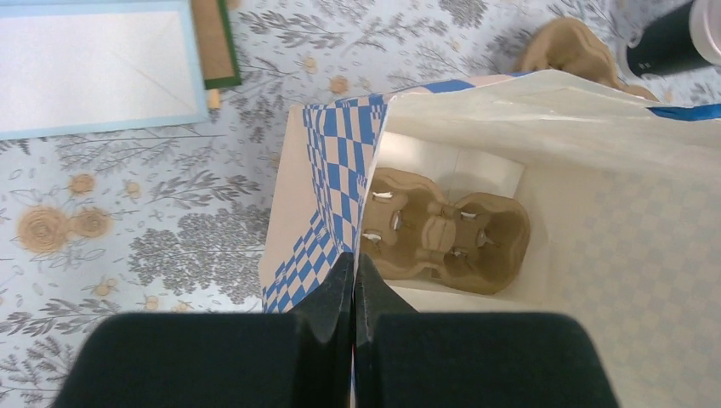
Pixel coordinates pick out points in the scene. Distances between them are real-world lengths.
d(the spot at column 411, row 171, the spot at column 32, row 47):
360mm
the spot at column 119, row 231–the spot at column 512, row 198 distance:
412mm
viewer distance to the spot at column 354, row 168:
138mm
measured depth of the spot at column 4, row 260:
343mm
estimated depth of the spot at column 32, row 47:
318mm
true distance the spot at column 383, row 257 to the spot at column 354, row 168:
235mm
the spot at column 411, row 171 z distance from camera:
378mm
